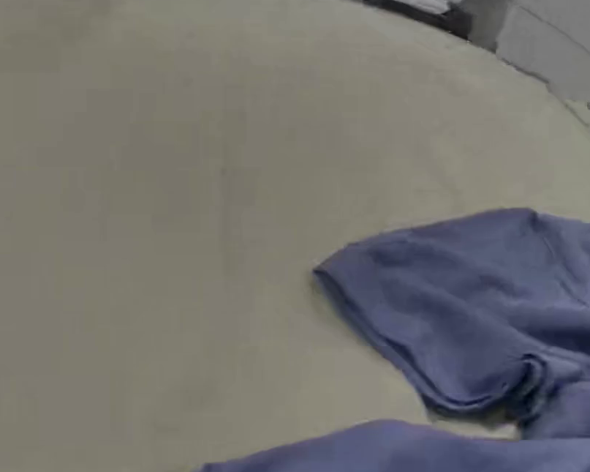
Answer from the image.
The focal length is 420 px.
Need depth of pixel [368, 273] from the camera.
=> 20.8 centimetres
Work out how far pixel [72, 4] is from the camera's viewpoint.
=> 46.9 centimetres
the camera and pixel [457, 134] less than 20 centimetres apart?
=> No
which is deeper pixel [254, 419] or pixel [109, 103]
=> Pixel [109, 103]
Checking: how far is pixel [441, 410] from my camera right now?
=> 17.3 centimetres
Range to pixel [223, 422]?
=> 13.9 centimetres
